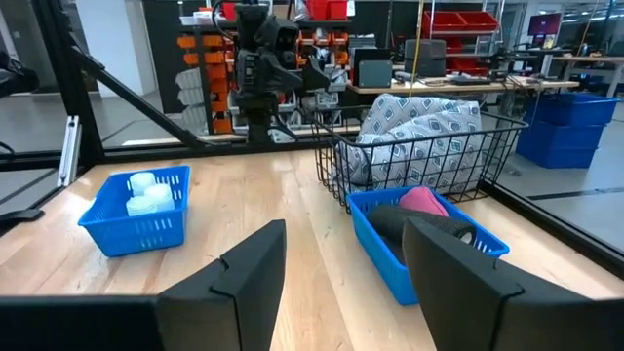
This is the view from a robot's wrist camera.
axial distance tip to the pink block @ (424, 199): 24.5 centimeters
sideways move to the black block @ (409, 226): 2.0 centimeters to the right
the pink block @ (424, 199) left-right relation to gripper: right
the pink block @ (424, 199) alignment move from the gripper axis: 12.1 centimeters to the right, 10.1 centimeters down
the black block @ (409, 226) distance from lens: 9.9 centimeters
